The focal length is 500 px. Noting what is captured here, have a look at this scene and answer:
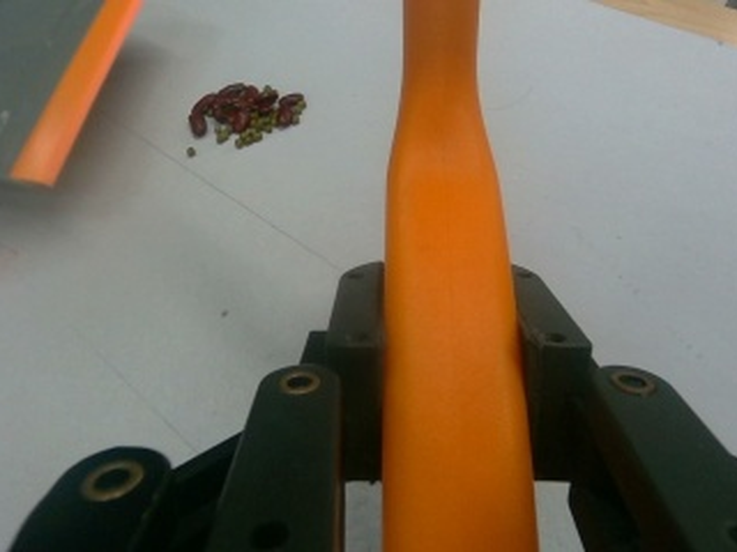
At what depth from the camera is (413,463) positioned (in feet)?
0.24

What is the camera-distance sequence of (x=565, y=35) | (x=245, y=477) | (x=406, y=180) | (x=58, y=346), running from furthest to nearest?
(x=565, y=35), (x=58, y=346), (x=406, y=180), (x=245, y=477)

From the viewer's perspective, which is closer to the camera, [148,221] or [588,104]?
[148,221]

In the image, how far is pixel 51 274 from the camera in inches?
9.13

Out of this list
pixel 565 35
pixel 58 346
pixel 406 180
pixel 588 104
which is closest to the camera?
pixel 406 180

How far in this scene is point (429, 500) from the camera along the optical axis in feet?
0.23

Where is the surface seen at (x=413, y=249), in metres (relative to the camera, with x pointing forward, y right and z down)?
(0.093, 0.009, -0.005)

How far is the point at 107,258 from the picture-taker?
23.6cm

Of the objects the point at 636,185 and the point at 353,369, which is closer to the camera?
the point at 353,369

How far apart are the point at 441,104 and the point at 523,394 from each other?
0.07 m

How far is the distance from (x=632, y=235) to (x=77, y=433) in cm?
24.8

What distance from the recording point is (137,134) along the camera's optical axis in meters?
0.29

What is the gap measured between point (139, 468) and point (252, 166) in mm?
226

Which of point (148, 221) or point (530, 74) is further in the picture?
point (530, 74)

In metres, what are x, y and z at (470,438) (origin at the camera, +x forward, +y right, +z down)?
(0.074, 0.015, 0.024)

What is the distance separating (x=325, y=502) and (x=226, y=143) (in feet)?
0.85

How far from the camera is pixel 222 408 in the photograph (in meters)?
0.19

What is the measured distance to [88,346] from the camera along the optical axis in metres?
0.21

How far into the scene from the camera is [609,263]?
8.72 inches

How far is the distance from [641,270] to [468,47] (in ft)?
0.49

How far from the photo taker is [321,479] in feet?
0.18

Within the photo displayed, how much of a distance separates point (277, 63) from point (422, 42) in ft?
0.77

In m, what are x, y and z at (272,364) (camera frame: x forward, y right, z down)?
(0.201, -0.038, 0.035)
